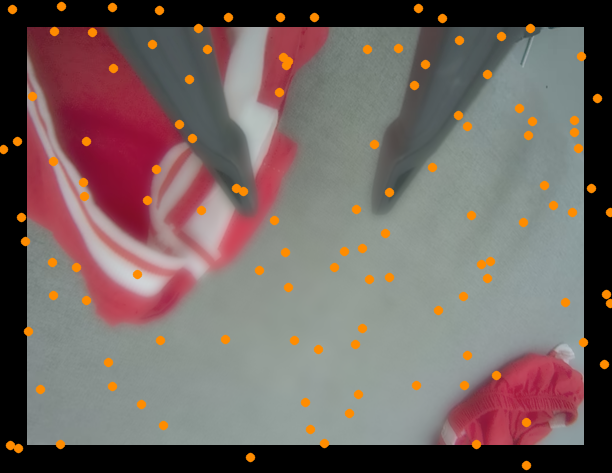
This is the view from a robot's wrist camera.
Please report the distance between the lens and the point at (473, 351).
0.286 m

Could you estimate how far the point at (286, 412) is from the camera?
0.253 m

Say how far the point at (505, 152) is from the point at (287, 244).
0.189 m

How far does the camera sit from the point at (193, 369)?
0.212 m

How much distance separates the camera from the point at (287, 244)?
0.188 m

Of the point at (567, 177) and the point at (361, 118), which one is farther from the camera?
The point at (567, 177)

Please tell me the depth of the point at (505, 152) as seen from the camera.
0.220 m

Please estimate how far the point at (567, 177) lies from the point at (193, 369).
0.355 m

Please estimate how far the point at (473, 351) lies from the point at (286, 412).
0.188 m

